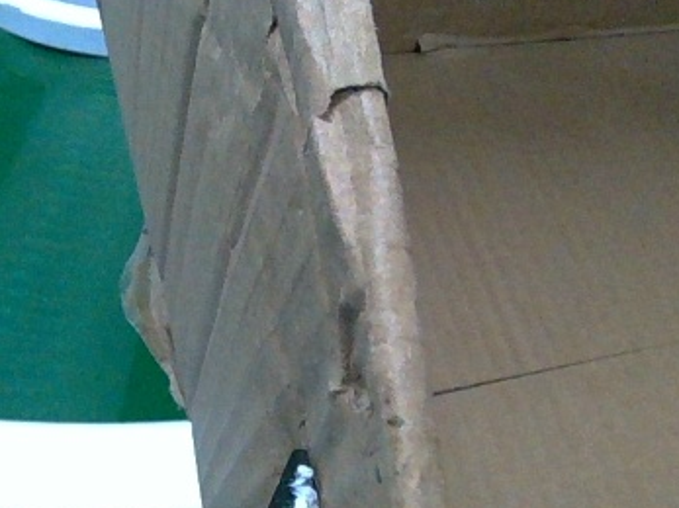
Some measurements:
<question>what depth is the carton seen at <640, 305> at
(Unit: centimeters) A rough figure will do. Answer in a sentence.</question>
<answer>Looking through the camera, the carton seen at <640, 305> is about 31 cm away.</answer>
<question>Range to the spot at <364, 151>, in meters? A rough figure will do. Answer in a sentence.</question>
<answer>The spot at <364, 151> appears at a camera distance of 0.07 m.</answer>
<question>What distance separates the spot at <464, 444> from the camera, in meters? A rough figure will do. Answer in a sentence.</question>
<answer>The distance from the camera to the spot at <464, 444> is 0.26 m.</answer>
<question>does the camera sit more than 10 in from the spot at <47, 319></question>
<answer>Yes.</answer>
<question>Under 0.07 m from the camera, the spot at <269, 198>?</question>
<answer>No.</answer>
